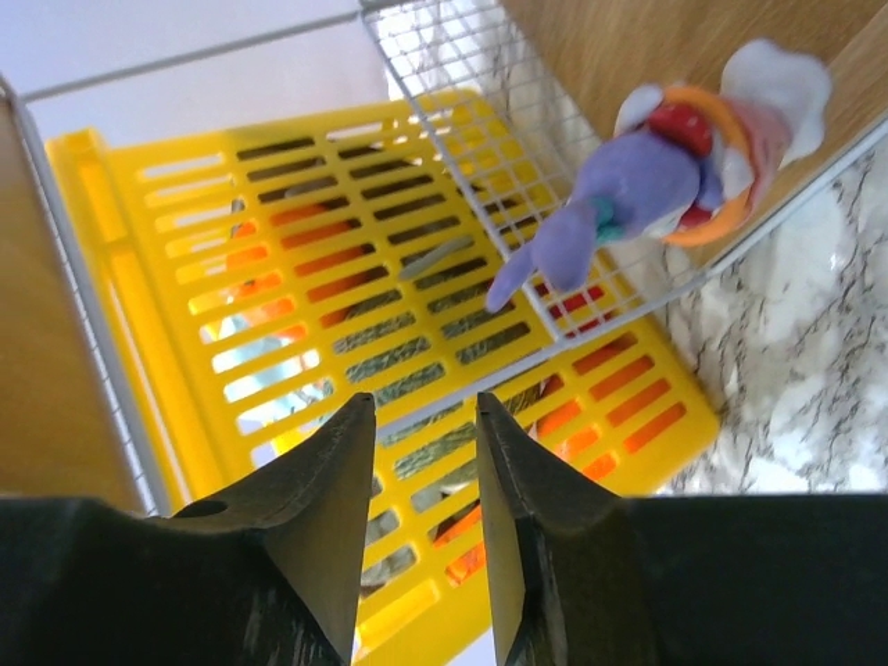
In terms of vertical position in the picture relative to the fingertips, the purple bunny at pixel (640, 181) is further up.
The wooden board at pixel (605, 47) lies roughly 175 millimetres from the fingertips.
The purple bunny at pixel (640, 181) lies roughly 83 millimetres from the fingertips.
